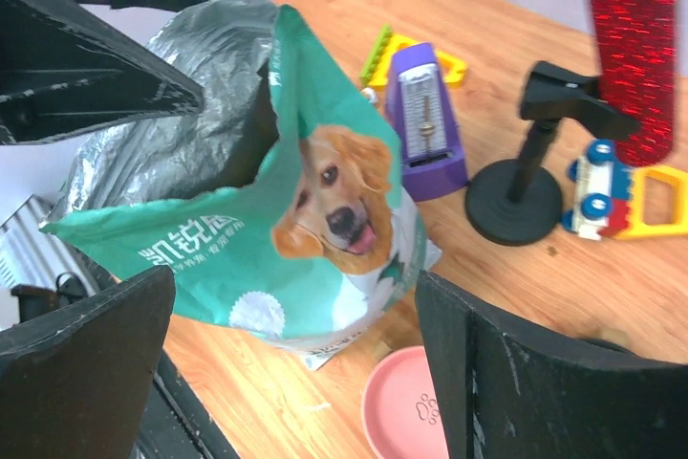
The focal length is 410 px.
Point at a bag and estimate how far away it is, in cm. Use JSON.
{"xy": [294, 251], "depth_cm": 29.6}
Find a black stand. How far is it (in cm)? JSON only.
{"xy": [514, 200], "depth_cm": 47.5}
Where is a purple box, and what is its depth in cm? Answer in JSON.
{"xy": [419, 110], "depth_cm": 41.2}
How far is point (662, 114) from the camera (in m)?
0.270
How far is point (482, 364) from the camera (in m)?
0.091
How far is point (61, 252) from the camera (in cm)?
68.3
